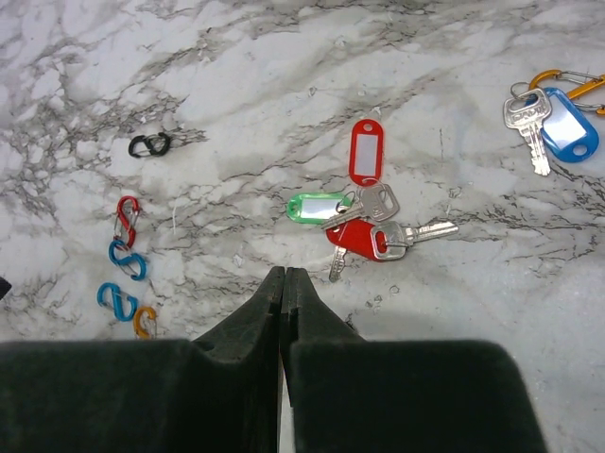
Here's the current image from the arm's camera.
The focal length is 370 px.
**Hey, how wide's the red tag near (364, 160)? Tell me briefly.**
Approximately 2.2 cm.

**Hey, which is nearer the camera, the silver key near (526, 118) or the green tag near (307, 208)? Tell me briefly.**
Should be the silver key.

